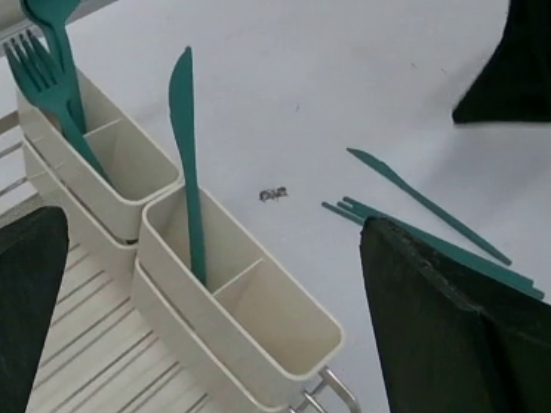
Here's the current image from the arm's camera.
The z-distance from the camera to the point at (x=3, y=382) is one hundred twelve millimetres.
Looking at the point at (x=336, y=304) and the point at (x=268, y=43), what sits nearer the lens is the point at (x=336, y=304).
Seen from the camera, the point at (x=313, y=210) lies at a depth of five hundred fifty-eight millimetres.
The point at (x=12, y=249) has a depth from the camera of one hundred thirteen millimetres.
From where the picture was taken, the point at (x=359, y=350) is about four hundred ninety-five millimetres away.
The camera is separated from the point at (x=92, y=37) by six hundred twenty-six millimetres.
